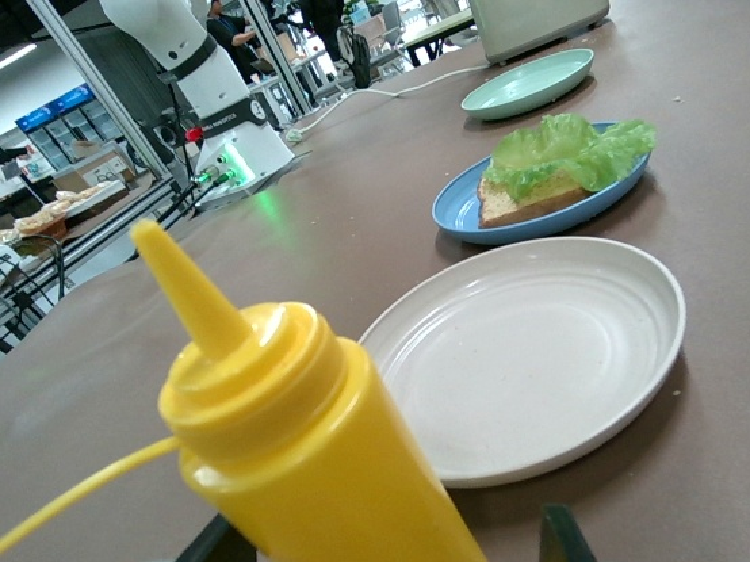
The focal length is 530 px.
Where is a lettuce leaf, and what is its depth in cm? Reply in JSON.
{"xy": [563, 152], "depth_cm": 44.3}
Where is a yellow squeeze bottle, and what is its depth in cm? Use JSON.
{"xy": [299, 447], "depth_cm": 9.8}
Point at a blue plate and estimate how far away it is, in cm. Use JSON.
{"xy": [455, 206], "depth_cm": 50.1}
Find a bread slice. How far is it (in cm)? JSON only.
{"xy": [548, 197], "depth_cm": 42.4}
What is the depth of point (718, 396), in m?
0.235
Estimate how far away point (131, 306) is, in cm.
71.1
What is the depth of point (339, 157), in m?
0.954
